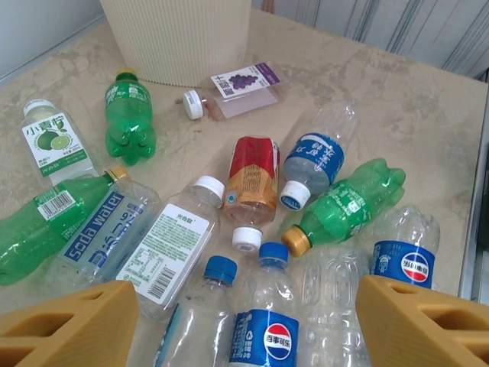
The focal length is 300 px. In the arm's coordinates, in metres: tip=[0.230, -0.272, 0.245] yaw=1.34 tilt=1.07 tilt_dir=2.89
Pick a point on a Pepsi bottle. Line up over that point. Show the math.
Pepsi bottle: at (265, 336)
Going straight down, the gripper lands at: (236, 352)
Error right in the picture: about 0.023 m
Error up in the picture: about 0.011 m
Picture right, in the arm's axes = (cos(yaw), sin(yaw)) = (cos(1.34), sin(1.34)) = (0.229, 0.973)
Picture up, in the arm's axes = (-sin(yaw), cos(yaw)) = (-0.973, 0.229)
Move = error right * picture right + error up * picture up = 0.023 * (0.229, 0.973) + 0.011 * (-0.973, 0.229) = (-0.005, 0.025) m
Target = tip + move = (0.230, -0.272) + (-0.005, 0.025) = (0.225, -0.247) m
Distance to move = sqrt((-0.005)^2 + 0.025^2) = 0.025 m
Already lined up (within 0.02 m)? 0.025 >= 0.02, so no
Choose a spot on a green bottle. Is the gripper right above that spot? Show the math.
Green bottle: at (372, 190)
Going straight down, the gripper lands at: (236, 352)
Error right in the picture: about 0.146 m
Error up in the picture: about 0.153 m
Picture right, in the arm's axes = (cos(yaw), sin(yaw)) = (cos(1.34), sin(1.34)) = (0.229, 0.973)
Picture up, in the arm's axes = (-sin(yaw), cos(yaw)) = (-0.973, 0.229)
Move = error right * picture right + error up * picture up = 0.146 * (0.229, 0.973) + 0.153 * (-0.973, 0.229) = (-0.115, 0.177) m
Target = tip + move = (0.230, -0.272) + (-0.115, 0.177) = (0.115, -0.095) m
Distance to move = sqrt((-0.115)^2 + 0.177^2) = 0.211 m
Lined up (within 0.02 m)? 0.211 >= 0.02, so no
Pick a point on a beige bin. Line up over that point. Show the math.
Beige bin: at (177, 42)
Going straight down, the gripper lands at: (236, 352)
Error right in the picture: about -0.089 m
Error up in the picture: about 0.378 m
Picture right, in the arm's axes = (cos(yaw), sin(yaw)) = (cos(1.34), sin(1.34)) = (0.229, 0.973)
Picture up, in the arm's axes = (-sin(yaw), cos(yaw)) = (-0.973, 0.229)
Move = error right * picture right + error up * picture up = -0.089 * (0.229, 0.973) + 0.378 * (-0.973, 0.229) = (-0.388, 0.000) m
Target = tip + move = (0.230, -0.272) + (-0.388, 0.000) = (-0.158, -0.272) m
Distance to move = sqrt((-0.388)^2 + 0.000^2) = 0.388 m
Already lined up (within 0.02 m)? 0.388 >= 0.02, so no
